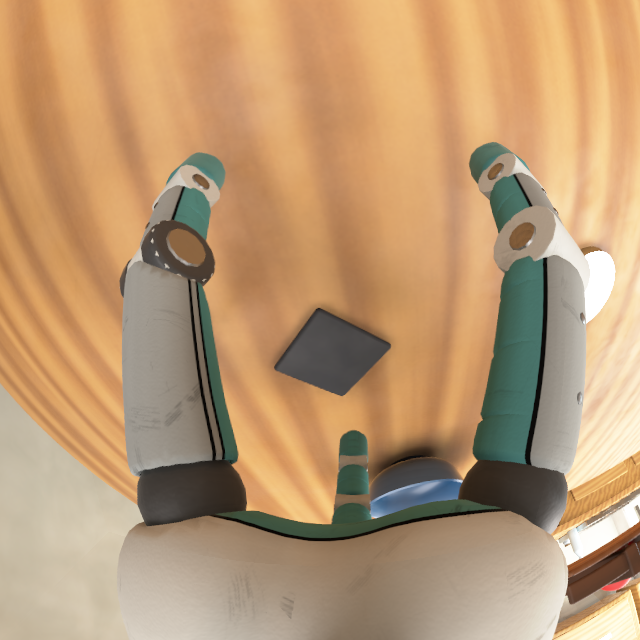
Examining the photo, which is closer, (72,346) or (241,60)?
(241,60)

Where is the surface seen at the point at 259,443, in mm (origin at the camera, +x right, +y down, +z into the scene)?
(-56, 115, 271)

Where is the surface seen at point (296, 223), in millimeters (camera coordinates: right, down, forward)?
(-12, -49, 154)

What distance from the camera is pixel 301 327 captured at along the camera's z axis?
0.193 metres

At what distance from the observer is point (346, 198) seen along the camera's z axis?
5.80 inches

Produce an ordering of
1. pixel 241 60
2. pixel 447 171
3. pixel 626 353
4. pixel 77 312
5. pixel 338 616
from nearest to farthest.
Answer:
pixel 338 616
pixel 241 60
pixel 447 171
pixel 77 312
pixel 626 353

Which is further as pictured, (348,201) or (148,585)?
(348,201)

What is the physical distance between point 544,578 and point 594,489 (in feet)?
8.299

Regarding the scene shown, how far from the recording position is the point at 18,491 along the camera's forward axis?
697mm

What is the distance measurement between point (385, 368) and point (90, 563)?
5.695 feet

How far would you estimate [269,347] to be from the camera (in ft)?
0.663

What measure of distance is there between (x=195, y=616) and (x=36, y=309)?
0.861 feet

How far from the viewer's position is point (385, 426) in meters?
0.261

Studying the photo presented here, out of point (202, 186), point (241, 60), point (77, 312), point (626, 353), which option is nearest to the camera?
point (202, 186)

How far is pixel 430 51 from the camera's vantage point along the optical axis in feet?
0.334

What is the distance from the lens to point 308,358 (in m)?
0.202

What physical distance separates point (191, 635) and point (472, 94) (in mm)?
197

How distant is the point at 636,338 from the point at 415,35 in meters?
0.366

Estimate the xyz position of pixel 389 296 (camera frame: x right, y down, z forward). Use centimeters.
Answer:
(4.1, -1.4, 18.2)

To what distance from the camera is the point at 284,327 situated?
193 mm

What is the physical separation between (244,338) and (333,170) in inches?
4.57

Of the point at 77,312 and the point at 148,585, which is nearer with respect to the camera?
the point at 148,585

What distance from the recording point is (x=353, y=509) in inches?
5.00
